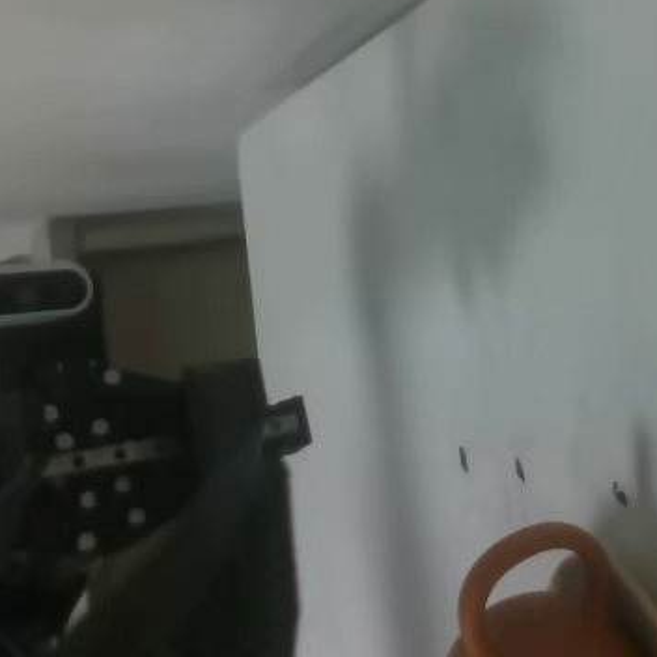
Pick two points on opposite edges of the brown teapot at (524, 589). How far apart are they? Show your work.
Physical span ~ 5.6 cm
Opposite edges: (461, 589), (613, 589)
Apparent span = 613 - 461 = 152 px
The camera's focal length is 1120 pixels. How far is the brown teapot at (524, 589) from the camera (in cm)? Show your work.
Depth = focal length * physical span / apparent span = 1120 * 5.6 / 152 = 41.3 cm
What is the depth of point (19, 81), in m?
0.66
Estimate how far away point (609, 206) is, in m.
0.47
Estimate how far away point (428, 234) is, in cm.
66.2
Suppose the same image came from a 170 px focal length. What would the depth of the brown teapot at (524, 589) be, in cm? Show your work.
Depth = focal length * physical span / apparent span = 170 * 5.6 / 152 = 6.3 cm
